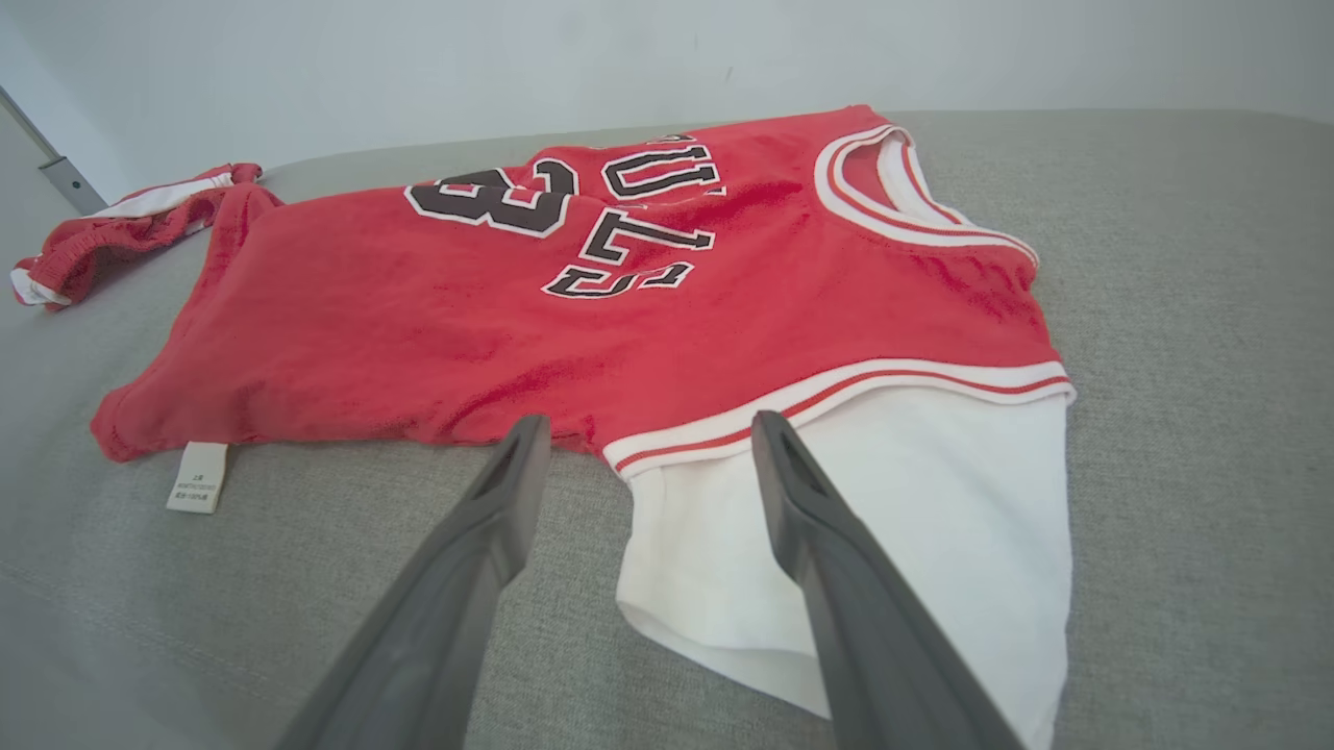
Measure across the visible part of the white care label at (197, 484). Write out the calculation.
True span ≈ 3.3 cm
Edges: (190, 512), (208, 442)
Span in pixels = √((208 − 190)² + (512 − 442)²) = 72 px
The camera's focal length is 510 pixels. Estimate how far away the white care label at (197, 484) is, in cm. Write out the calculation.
Depth = focal length × true span ÷ span in pixels = 510 × 3.3 ÷ 72 = 23.4 cm
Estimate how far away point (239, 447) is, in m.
0.239
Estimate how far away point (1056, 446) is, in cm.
16.7
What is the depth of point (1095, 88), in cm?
48.3
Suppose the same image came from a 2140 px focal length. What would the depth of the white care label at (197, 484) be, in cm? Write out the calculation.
Depth = focal length × true span ÷ span in pixels = 2140 × 3.3 ÷ 72 = 98.1 cm
